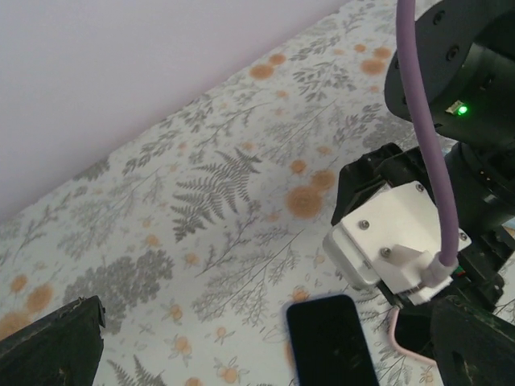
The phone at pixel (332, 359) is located 26.9 cm from the end effector's fingertips.
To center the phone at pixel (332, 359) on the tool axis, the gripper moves 6.4 cm right and 20.8 cm down.
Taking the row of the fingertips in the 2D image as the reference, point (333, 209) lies above it.
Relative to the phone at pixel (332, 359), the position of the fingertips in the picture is higher.
